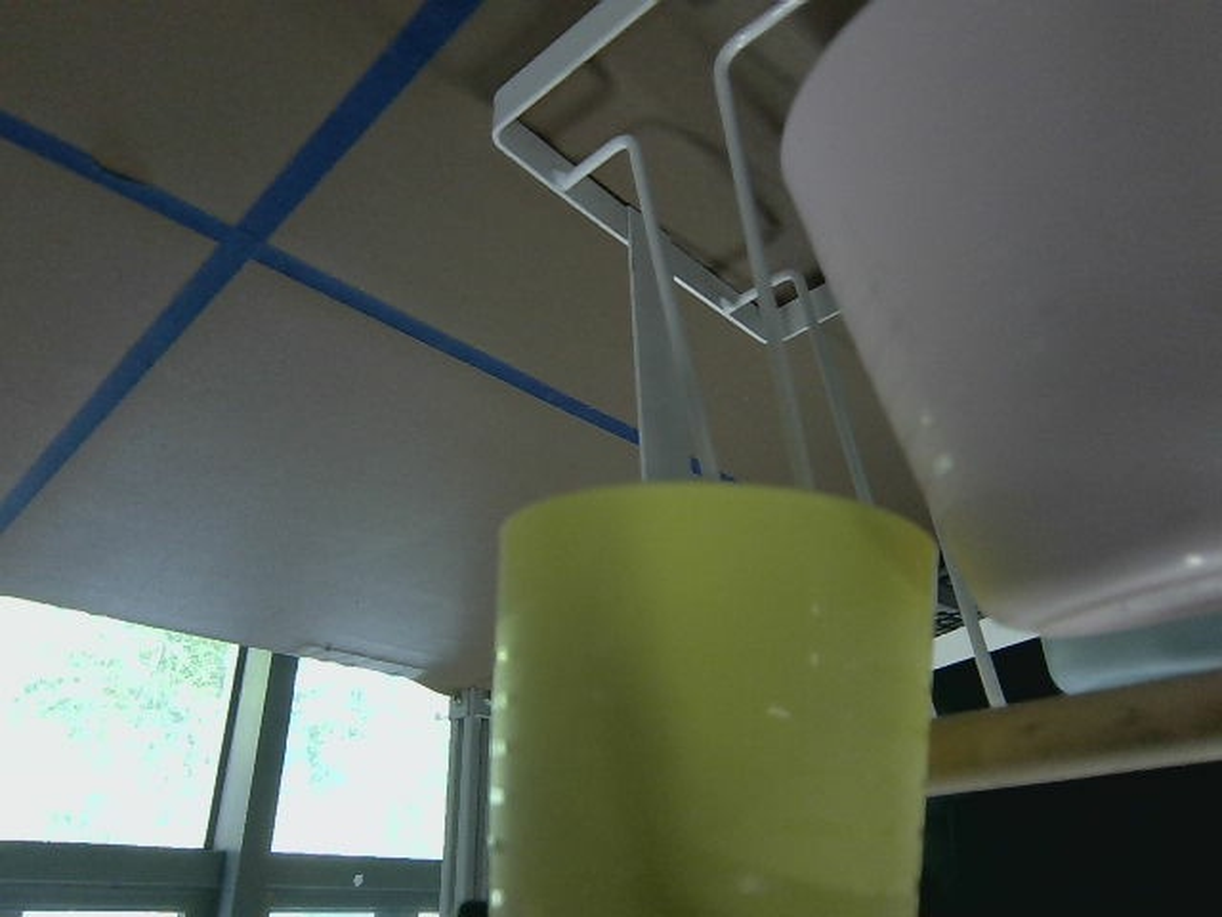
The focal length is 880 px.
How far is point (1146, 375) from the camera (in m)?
0.096
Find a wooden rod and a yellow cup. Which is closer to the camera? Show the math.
Wooden rod: at (1156, 725), depth ≈ 13.6 cm
Yellow cup: at (711, 696), depth ≈ 8.3 cm
Compare the depths: 8.3 < 13.6
Closer to the camera: yellow cup
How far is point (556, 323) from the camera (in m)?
0.319
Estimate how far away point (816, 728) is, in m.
0.085
